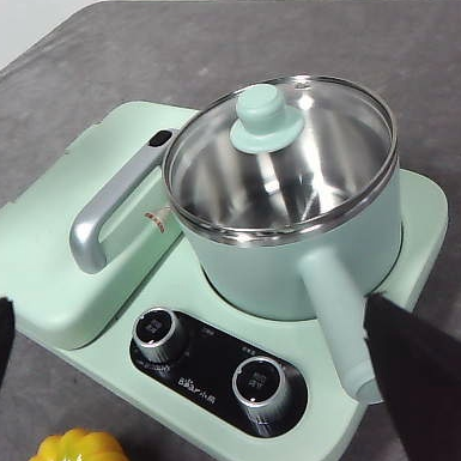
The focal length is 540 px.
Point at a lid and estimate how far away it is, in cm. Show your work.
Position in the image: (287, 156)
Endpoints: (169, 193), (395, 127)
Apparent span = sqrt((395 - 169)^2 + (193 - 127)^2) = 235 px
Actual span: about 15.5 cm
Distance = focal length * actual span / apparent span = 540 * 15.5 / 235 = 35.6 cm
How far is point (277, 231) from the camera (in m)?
0.311
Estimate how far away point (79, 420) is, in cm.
42.6
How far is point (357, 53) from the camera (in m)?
0.687
